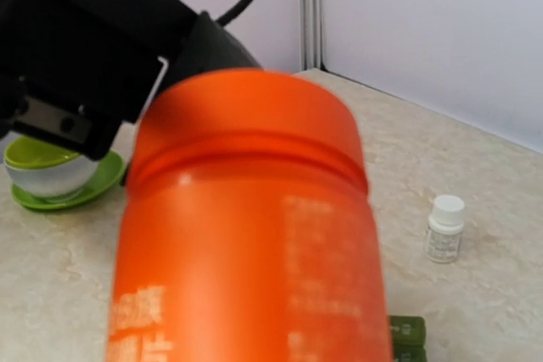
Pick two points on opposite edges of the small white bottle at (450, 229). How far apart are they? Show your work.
Real size ≈ 3.1 cm
Edges: (429, 226), (462, 231)
Size in the image = sqrt((462 - 429)^2 + (231 - 226)^2) = 33 px
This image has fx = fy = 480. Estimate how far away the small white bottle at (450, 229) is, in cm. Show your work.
Depth = focal length * real size / size in the image = 480 * 3.1 / 33 = 45.1 cm
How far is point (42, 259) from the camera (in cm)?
48.7
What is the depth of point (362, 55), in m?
0.897
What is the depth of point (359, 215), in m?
0.079
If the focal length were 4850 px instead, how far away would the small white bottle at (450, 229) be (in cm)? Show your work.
Depth = focal length * real size / size in the image = 4850 * 3.1 / 33 = 455.6 cm
